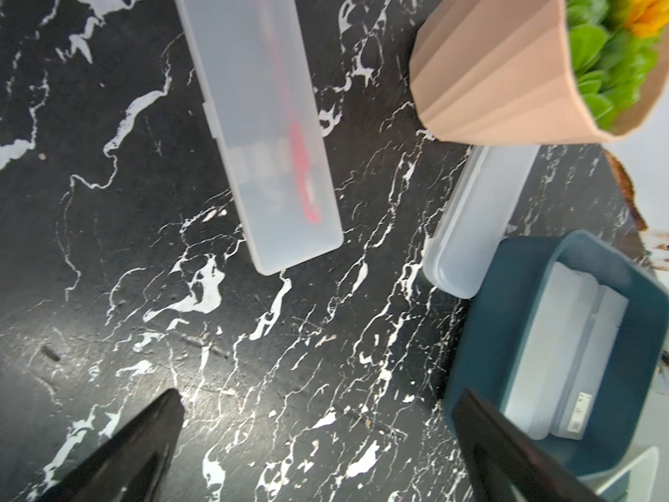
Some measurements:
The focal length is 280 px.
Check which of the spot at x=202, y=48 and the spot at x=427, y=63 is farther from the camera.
The spot at x=427, y=63

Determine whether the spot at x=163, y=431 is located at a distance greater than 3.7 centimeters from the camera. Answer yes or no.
Yes

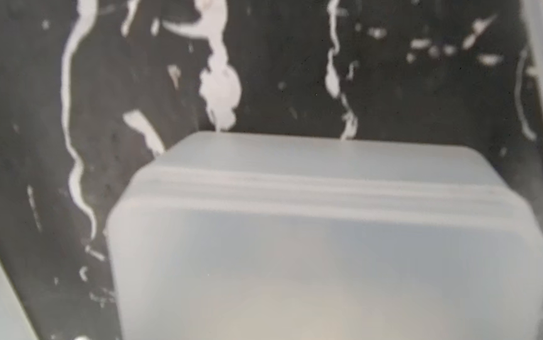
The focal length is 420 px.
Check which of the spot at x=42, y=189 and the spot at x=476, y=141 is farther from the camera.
The spot at x=42, y=189

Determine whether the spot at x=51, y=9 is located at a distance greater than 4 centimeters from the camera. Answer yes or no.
Yes

